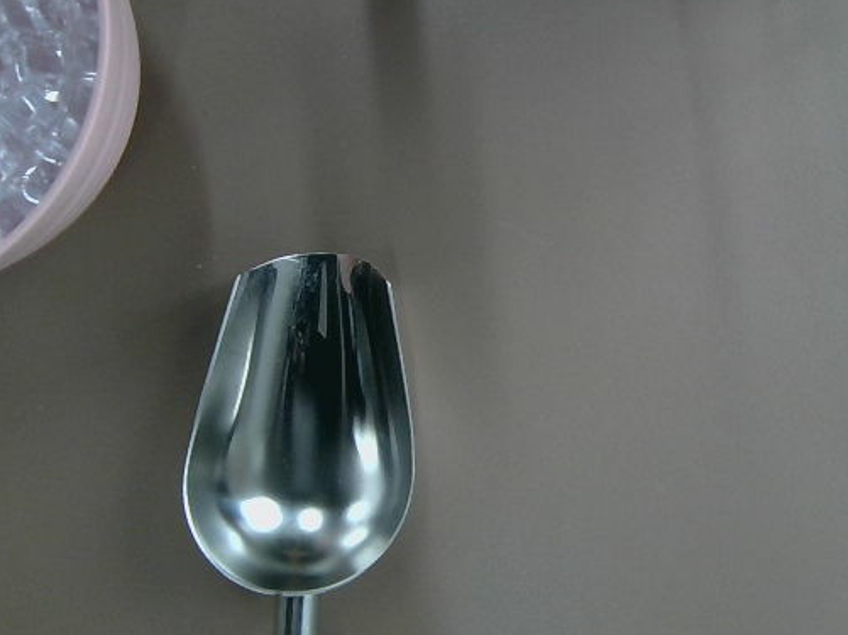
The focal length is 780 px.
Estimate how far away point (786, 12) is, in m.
0.39
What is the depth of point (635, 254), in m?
0.39
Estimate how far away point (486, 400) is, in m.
0.38
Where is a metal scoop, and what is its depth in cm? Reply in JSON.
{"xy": [298, 469], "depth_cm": 34.5}
